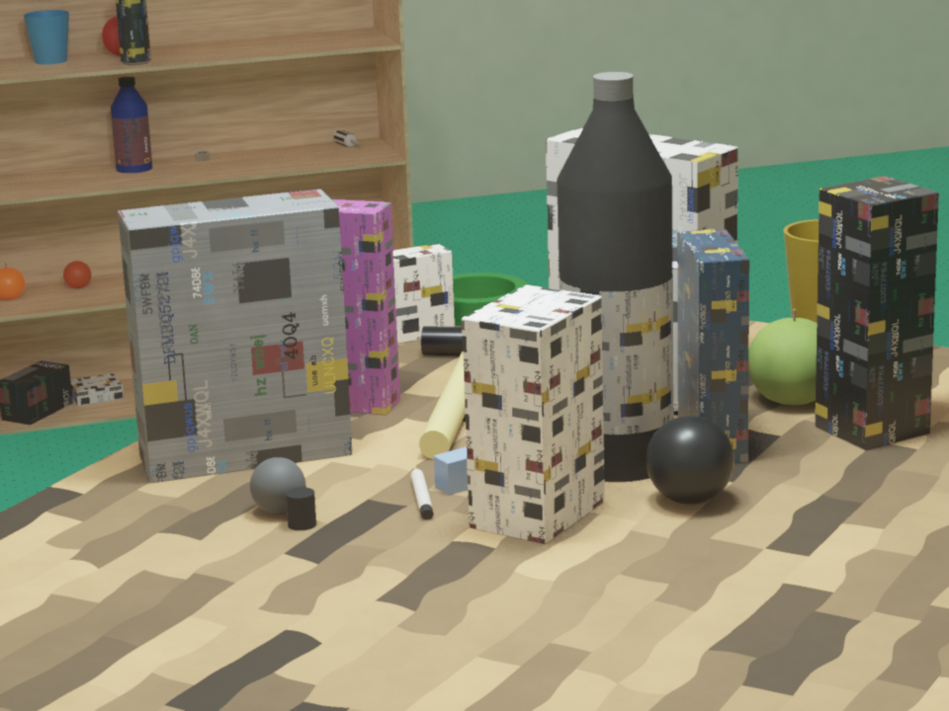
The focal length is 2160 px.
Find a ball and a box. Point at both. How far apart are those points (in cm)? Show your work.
Ball: pixel (690, 459), depth ~ 159.0 cm
Box: pixel (236, 333), depth ~ 168.7 cm
Offset in the image plane ~ 35.8 cm
Depth offset = 168.7 - 159.0 = 9.7 cm
Straight-line distance = sqrt(offset in the image plane**2 + depth offset**2) = sqrt(35.8**2 + 9.7**2) = 37.1 cm
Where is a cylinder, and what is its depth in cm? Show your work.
Position in the image: (301, 509)
Opposite edges: (299, 487), (302, 530)
Apparent size = sqrt((302 - 299)**2 + (530 - 487)**2) = 43 px
Actual size ~ 3.2 cm
Depth = focal length * actual size / apparent size = 2160 * 3.2 / 43 = 160.7 cm
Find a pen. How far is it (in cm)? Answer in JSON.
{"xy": [422, 494], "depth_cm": 163.9}
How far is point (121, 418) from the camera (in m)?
3.938
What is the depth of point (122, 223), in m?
1.674
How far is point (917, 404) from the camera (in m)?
1.733
